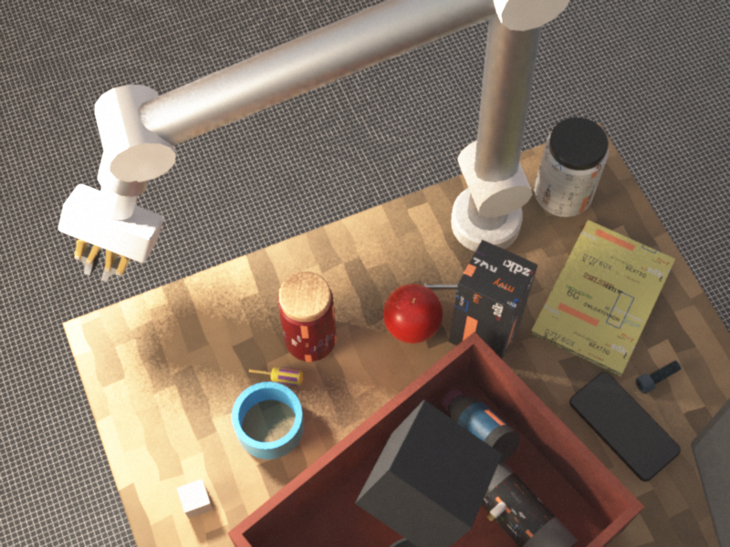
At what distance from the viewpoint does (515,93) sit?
1.292 m

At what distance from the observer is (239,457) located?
149.1cm

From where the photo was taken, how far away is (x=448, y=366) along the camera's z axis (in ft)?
4.688

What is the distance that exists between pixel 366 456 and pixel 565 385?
29.3cm

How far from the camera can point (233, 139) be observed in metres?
2.736

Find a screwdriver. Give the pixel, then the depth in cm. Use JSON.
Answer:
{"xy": [284, 376], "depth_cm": 152.0}

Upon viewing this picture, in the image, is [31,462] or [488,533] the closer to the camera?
[488,533]

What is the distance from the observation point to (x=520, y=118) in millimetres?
1351

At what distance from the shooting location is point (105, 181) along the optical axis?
131.1 centimetres

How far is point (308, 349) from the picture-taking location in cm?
150.3

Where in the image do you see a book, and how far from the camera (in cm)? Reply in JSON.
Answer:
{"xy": [603, 297], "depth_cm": 157.8}

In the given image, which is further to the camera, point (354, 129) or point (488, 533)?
point (354, 129)

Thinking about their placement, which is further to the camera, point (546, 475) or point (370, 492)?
point (546, 475)

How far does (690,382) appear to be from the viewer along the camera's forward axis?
153.4 centimetres

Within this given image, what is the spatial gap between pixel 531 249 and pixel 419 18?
21.81 inches

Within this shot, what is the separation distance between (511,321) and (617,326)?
0.747ft

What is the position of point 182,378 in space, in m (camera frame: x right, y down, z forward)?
(-0.251, 0.146, 1.540)

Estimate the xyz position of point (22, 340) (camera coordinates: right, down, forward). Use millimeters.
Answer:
(-770, 151, 2506)

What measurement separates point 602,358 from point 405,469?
0.415 metres
